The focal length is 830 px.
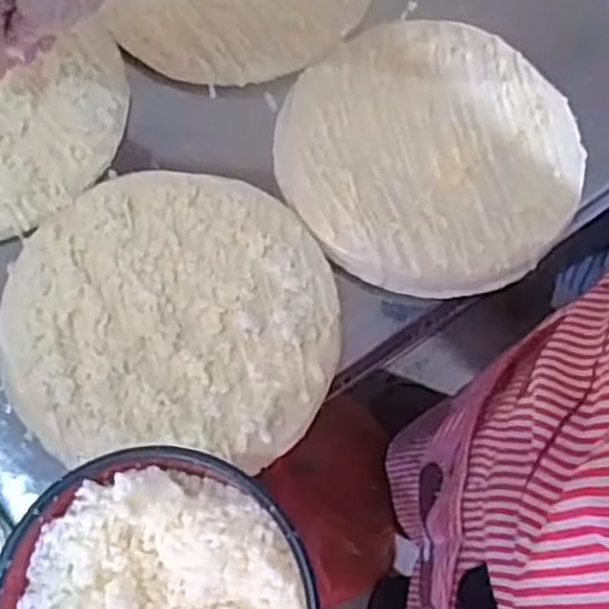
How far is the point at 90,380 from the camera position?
0.477 meters

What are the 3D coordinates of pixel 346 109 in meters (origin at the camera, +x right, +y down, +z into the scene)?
(0.028, -0.129, 0.550)

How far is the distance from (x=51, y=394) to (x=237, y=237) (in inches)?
5.81

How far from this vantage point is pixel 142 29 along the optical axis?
22.05 inches

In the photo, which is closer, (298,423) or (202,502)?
(202,502)

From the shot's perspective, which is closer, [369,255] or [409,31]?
[369,255]

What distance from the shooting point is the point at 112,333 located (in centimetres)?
48.8

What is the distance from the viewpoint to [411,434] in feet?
2.430

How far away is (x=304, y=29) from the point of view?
571 mm

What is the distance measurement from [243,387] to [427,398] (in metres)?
0.807

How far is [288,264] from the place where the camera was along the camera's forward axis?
0.514m

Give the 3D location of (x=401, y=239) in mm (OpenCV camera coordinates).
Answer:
(60, -40, 517)

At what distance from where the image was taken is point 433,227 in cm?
52.1

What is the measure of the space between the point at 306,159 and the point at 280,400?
0.162 metres

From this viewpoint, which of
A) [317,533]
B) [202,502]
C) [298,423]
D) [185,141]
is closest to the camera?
[202,502]

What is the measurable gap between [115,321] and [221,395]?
7.9 cm

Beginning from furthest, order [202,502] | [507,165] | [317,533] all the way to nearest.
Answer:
[317,533]
[507,165]
[202,502]

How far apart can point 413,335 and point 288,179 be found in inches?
5.20

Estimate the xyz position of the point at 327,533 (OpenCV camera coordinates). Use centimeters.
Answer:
(2.8, 28.7, 103.2)

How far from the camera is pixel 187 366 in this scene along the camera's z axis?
48.3 cm

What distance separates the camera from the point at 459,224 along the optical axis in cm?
52.3

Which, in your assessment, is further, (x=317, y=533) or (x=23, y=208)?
(x=317, y=533)

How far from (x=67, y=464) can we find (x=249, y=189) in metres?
0.204
